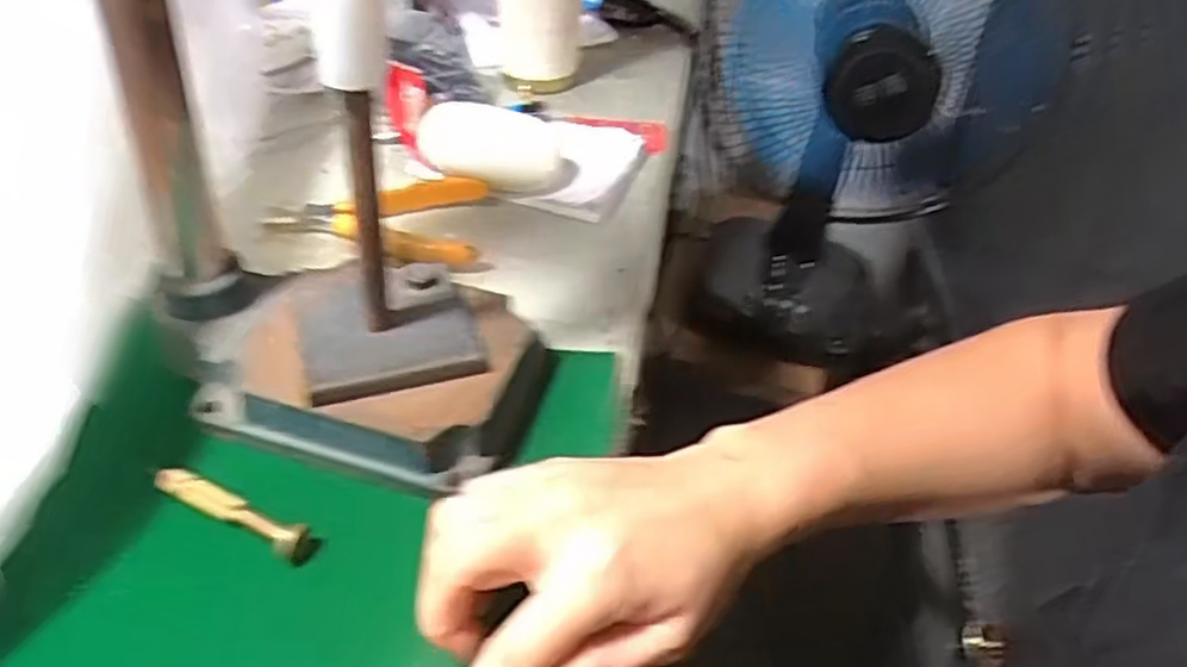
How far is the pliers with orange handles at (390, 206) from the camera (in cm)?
52.5
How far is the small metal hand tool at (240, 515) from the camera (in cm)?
34.5
